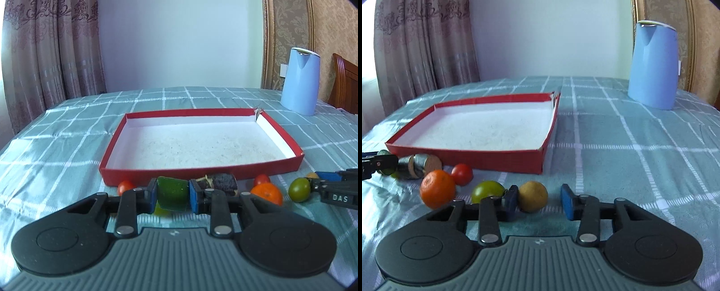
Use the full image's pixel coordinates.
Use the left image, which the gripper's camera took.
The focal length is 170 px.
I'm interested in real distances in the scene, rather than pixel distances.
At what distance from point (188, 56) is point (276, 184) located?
1096 millimetres

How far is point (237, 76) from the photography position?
1077 mm

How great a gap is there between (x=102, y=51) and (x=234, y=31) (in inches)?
40.70

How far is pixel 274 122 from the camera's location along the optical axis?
12.36 inches

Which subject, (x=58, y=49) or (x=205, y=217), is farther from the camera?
(x=58, y=49)

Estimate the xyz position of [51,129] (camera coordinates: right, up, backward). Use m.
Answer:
(-0.360, 0.039, -0.391)

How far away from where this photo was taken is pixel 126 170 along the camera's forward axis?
7.98 inches

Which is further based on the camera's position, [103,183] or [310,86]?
[310,86]

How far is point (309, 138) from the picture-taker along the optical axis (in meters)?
0.32

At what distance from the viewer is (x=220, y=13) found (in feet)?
2.82

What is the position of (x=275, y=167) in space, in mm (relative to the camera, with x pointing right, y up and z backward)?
(149, -37, -213)

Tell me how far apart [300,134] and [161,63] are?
1063mm

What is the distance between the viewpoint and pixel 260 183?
195 millimetres

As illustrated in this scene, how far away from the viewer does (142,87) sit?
125.8 centimetres

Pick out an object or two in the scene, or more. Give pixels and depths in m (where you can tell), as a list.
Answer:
- green fruit (299, 190): 0.167 m
- shallow red tray (223, 169): 0.204 m
- small tomato (125, 186)
- green chunk (172, 194): 0.138 m
- teal checked tablecloth (67, 143): 0.323 m

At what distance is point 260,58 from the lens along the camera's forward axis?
959 millimetres

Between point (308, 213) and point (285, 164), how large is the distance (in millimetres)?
86

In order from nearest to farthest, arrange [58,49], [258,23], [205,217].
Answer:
[205,217]
[58,49]
[258,23]
